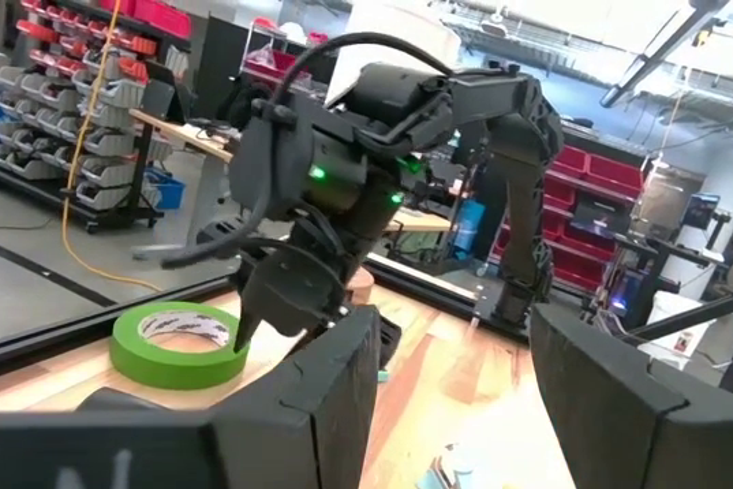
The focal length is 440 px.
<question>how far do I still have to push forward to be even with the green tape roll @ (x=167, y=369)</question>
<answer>8.5 inches</answer>
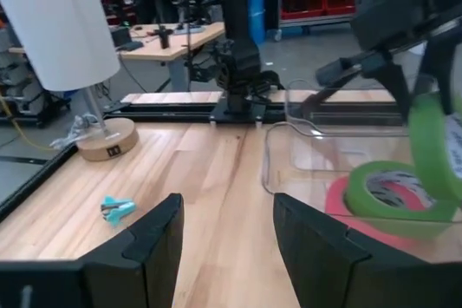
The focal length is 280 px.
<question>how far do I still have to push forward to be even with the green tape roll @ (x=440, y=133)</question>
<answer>6.9 inches</answer>
